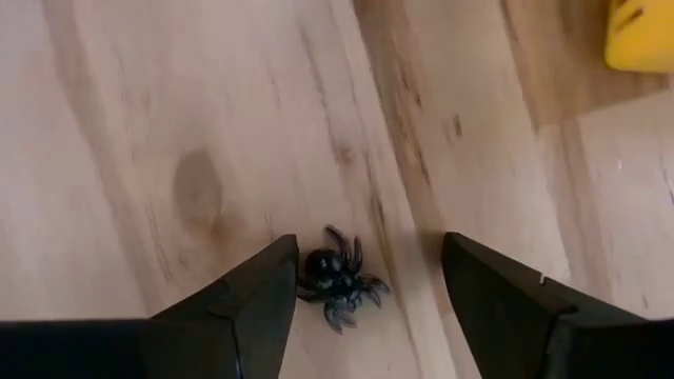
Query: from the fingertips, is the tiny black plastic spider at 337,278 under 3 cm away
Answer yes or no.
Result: yes
